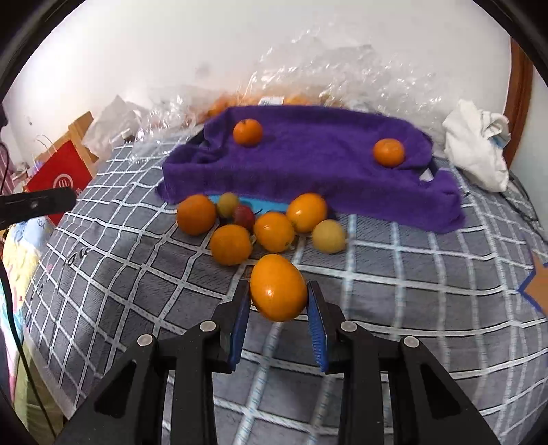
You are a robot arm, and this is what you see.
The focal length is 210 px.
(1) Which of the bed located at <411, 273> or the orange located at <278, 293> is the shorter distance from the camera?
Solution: The orange.
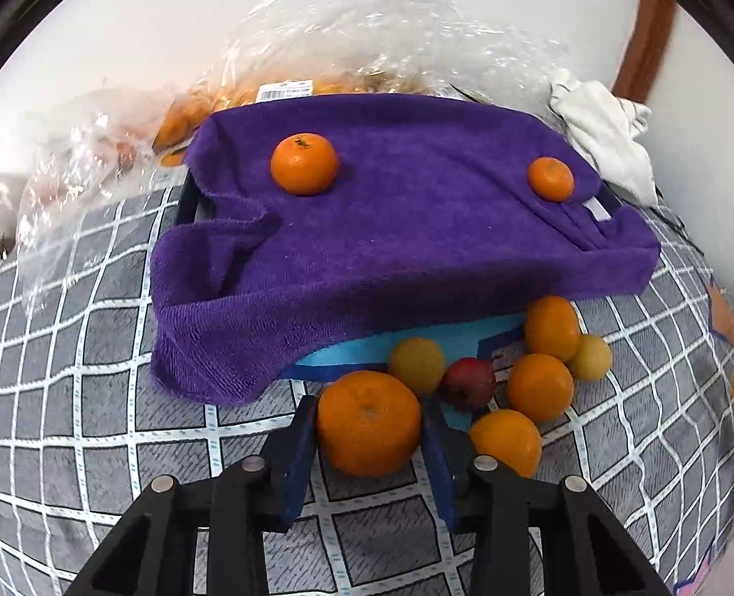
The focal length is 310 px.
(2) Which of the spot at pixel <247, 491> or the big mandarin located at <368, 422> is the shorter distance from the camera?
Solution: The spot at pixel <247, 491>.
